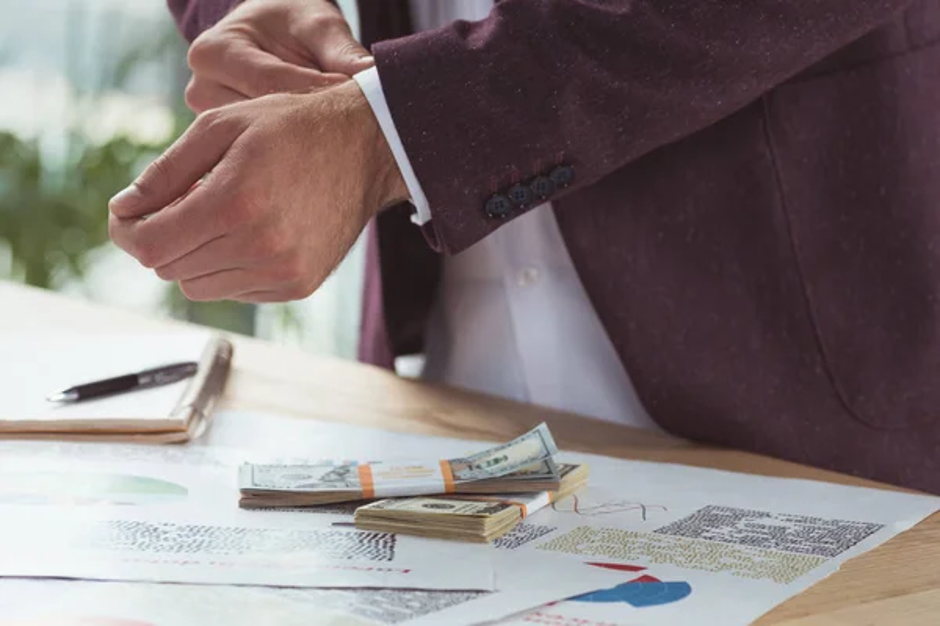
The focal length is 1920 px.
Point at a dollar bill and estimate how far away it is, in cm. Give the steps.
Location: (404, 474)
Opposite edges: (242, 490), (555, 465)
Span in the image = sqrt((555 - 242)**2 + (490 - 465)**2) = 314 px
Real span ~ 15.4 cm
Depth = focal length * real span / span in the image = 1920 * 15.4 / 314 = 94.2 cm
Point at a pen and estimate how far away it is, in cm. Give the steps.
Location: (127, 382)
Opposite edges: (47, 399), (198, 368)
Span in the image = sqrt((198 - 47)**2 + (399 - 368)**2) = 154 px
Real span ~ 9.3 cm
Depth = focal length * real span / span in the image = 1920 * 9.3 / 154 = 115.9 cm
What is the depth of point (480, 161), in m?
0.992
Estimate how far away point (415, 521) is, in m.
0.884
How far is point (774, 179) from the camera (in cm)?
113.6
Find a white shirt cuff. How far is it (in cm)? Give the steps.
Location: (394, 141)
Opposite edges: (364, 71), (426, 221)
Span in the image = sqrt((426 - 364)**2 + (221 - 71)**2) = 162 px
Real span ~ 8.3 cm
Depth = focal length * real span / span in the image = 1920 * 8.3 / 162 = 98.4 cm
